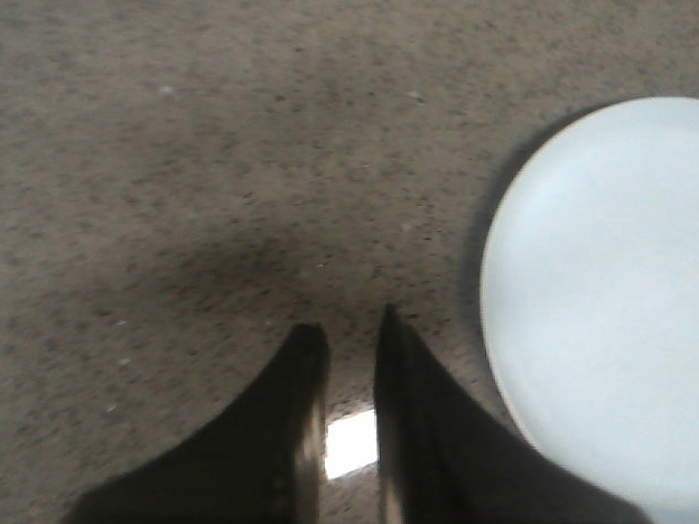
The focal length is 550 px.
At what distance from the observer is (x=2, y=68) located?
23.2 centimetres

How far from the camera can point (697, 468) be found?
24.0 centimetres

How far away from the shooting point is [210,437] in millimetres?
76

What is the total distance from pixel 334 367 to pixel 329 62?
0.14 metres

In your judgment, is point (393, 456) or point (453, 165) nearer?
point (393, 456)

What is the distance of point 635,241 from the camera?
24.8cm

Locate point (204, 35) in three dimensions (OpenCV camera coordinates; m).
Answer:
(-0.064, -0.100, 0.241)

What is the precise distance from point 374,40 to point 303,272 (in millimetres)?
111

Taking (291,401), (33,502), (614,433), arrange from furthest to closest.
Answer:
(614,433), (33,502), (291,401)

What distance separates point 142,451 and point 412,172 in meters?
0.16

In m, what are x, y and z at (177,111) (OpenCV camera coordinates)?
(-0.075, -0.065, 0.237)

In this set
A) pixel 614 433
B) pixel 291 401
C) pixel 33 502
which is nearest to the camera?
pixel 291 401

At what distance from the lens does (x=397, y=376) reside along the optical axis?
10.4 centimetres

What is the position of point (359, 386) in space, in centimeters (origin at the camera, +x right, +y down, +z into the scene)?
(0.4, 5.2, 23.4)

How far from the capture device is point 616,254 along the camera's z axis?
24.7 centimetres

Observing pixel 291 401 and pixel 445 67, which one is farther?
pixel 445 67

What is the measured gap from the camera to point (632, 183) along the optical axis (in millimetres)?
249

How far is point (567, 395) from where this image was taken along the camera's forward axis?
9.43 inches

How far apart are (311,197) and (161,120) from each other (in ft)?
0.24

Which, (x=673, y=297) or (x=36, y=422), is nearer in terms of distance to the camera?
(x=36, y=422)

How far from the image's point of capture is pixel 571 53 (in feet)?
0.84

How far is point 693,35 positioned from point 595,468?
20.7 centimetres

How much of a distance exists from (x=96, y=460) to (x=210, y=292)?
0.08m
